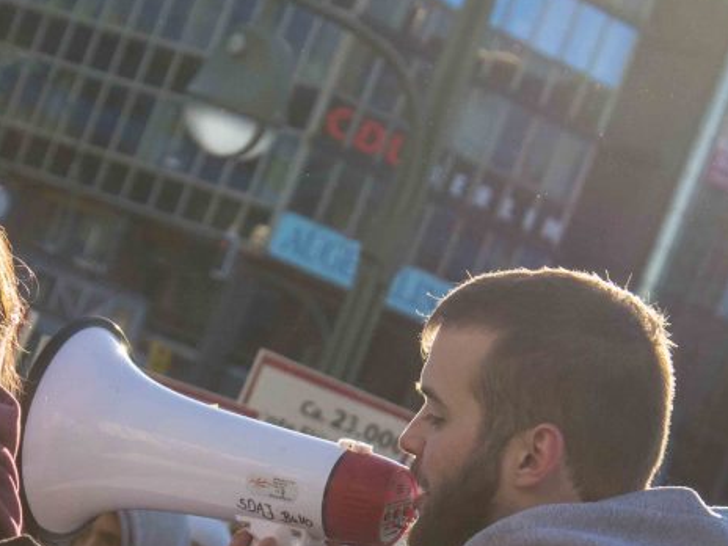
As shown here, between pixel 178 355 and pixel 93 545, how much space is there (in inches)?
1204

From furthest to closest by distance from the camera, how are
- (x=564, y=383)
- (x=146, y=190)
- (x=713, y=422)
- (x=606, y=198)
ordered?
(x=146, y=190) > (x=713, y=422) > (x=606, y=198) > (x=564, y=383)

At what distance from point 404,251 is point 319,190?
26314 millimetres

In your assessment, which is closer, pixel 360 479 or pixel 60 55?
pixel 360 479

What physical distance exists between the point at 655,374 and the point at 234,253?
3162 centimetres

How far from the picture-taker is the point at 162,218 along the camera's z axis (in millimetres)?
34852

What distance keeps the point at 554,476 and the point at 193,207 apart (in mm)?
33035

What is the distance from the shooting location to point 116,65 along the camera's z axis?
120ft

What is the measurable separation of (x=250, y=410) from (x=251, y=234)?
28.0m

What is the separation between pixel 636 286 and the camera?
4.20 metres

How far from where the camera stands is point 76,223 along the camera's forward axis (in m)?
36.3

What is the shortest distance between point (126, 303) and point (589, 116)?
11.7 meters

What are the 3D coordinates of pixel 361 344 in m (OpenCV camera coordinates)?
(-0.01, 0.35, 7.52)

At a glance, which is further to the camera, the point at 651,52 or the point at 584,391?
the point at 651,52

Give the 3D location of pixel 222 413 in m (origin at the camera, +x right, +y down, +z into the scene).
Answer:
(-0.21, 0.21, 2.21)

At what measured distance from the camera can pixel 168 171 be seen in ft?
116

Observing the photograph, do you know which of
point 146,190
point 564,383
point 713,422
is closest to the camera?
point 564,383

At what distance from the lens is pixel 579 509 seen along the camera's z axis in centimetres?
195

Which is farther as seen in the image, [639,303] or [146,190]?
[146,190]

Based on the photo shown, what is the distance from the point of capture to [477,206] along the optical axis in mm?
35074

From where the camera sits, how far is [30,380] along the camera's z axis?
2.26m

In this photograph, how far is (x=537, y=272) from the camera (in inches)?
83.9

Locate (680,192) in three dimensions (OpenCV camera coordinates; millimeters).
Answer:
(884, -227, 4354)
